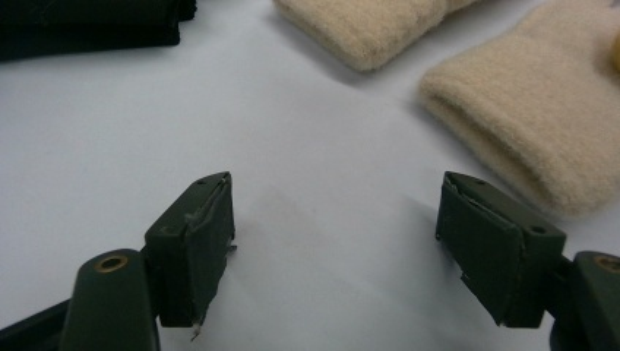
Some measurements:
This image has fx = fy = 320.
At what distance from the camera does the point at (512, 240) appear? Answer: 2.5 inches
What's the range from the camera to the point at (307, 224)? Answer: 4.3 inches
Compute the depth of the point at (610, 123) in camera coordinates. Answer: 4.2 inches
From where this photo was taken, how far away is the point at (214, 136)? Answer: 5.1 inches
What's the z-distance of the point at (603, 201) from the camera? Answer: 3.9 inches
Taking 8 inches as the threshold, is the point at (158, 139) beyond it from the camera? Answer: No
